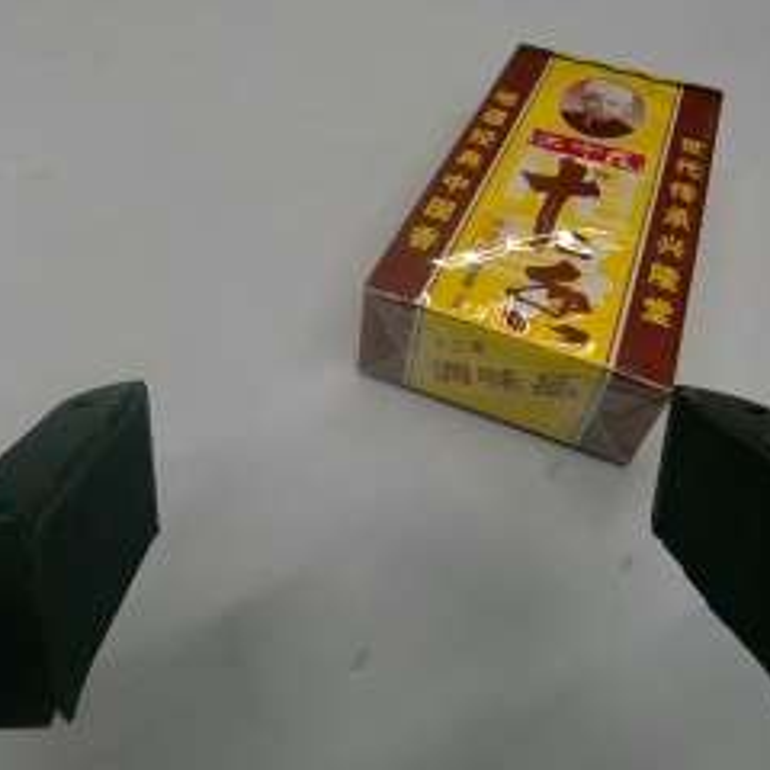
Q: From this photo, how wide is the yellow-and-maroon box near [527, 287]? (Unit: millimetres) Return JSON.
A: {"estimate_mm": 57}
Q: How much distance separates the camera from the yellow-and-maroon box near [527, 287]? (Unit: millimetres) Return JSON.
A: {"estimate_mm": 134}
